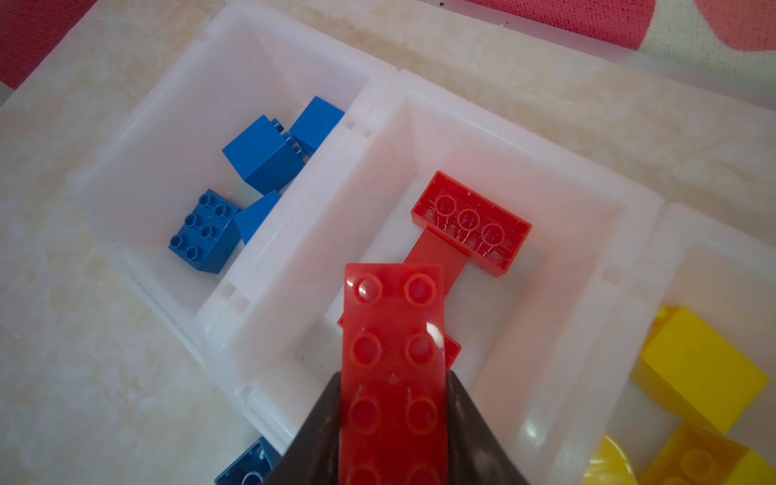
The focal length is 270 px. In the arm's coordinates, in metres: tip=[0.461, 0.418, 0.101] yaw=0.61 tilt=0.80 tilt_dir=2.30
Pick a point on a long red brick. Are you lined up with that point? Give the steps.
Long red brick: pixel (392, 335)
Going straight down, the gripper lands at: (390, 391)
Gap right in the image ≈ 0.003 m
Gap up in the image ≈ 0.018 m
Image right, in the arm's axes = (cos(yaw), sin(yaw)) = (cos(0.61), sin(0.61)) = (0.820, 0.573)
Image up, in the arm's axes = (-sin(yaw), cos(yaw)) = (-0.573, 0.820)
Move = gap right × image right + gap up × image up = 0.003 × (0.820, 0.573) + 0.018 × (-0.573, 0.820) = (-0.008, 0.016) m
Target = tip + move = (0.461, 0.418) + (-0.008, 0.016) = (0.453, 0.434) m
Distance to move = √((-0.008)² + 0.016²) = 0.018 m
Lined up (within 0.02 m)? 0.018 < 0.02, so yes
